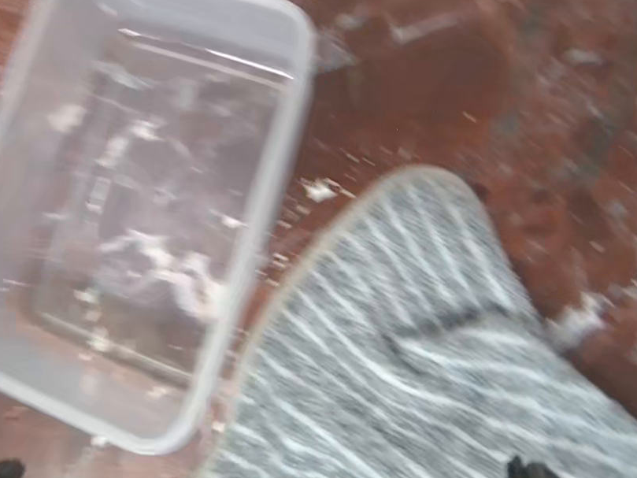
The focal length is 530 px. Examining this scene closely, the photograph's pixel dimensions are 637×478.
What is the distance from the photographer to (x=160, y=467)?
11.05 inches

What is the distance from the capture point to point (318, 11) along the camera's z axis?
0.295m

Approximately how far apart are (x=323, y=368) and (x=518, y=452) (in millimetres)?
89

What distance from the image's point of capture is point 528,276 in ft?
0.913

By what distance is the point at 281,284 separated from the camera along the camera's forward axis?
284 millimetres

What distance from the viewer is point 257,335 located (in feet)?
0.925

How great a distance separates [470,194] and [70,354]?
22.7 cm

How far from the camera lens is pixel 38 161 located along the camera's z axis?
0.292 m

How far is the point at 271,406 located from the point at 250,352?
0.027 metres

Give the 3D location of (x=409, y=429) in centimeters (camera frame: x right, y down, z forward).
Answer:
(4.0, 8.0, 26.0)

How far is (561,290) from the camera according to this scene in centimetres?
27.7

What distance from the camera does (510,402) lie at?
0.247 metres

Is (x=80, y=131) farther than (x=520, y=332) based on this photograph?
Yes

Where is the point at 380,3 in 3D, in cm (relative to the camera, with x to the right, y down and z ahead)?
(3.4, -12.4, 29.3)

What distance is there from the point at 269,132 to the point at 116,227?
0.100 meters

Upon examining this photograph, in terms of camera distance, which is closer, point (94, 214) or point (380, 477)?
point (380, 477)

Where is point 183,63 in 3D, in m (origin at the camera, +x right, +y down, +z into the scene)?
(-0.081, -0.097, 0.298)

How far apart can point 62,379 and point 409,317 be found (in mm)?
189

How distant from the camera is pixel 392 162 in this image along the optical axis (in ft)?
0.939

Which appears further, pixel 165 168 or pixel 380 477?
pixel 165 168

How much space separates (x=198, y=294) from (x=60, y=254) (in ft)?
0.279
